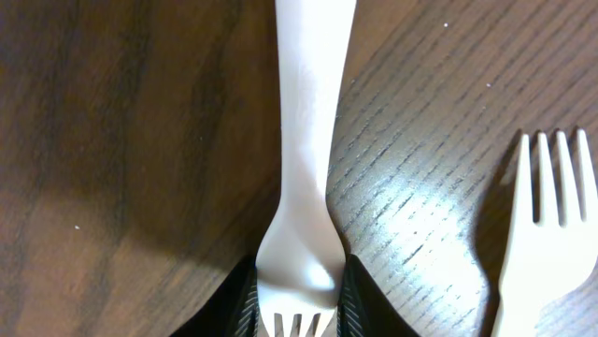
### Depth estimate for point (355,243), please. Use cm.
9 centimeters

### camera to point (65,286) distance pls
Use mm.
98 millimeters

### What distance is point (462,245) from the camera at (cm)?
10 centimeters

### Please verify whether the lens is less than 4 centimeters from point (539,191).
No

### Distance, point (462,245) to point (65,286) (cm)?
13 centimeters

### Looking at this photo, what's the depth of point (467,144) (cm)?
8 centimeters

